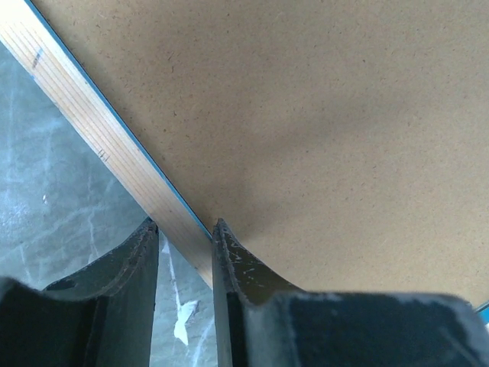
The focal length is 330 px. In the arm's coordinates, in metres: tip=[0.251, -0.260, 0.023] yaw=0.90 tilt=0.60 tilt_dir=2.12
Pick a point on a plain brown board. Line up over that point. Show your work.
Plain brown board: pixel (324, 115)
Going straight down, the gripper lands at: (186, 222)
Error right in the picture ≈ 0.064 m
Error up in the picture ≈ 0.047 m
Picture right, in the arm's axes = (cos(yaw), sin(yaw)) = (cos(0.90), sin(0.90)) = (0.622, 0.783)
Picture up, in the arm's axes = (-sin(yaw), cos(yaw)) = (-0.783, 0.622)
Move = error right × picture right + error up × picture up = 0.064 × (0.622, 0.783) + 0.047 × (-0.783, 0.622) = (0.003, 0.079) m
Goal = tip + move = (0.251, -0.260) + (0.003, 0.079) = (0.254, -0.181) m
Length of the move = √(0.003² + 0.079²) = 0.079 m
Lined up before moving (within 0.02 m)? 0.079 ≥ 0.02, so no
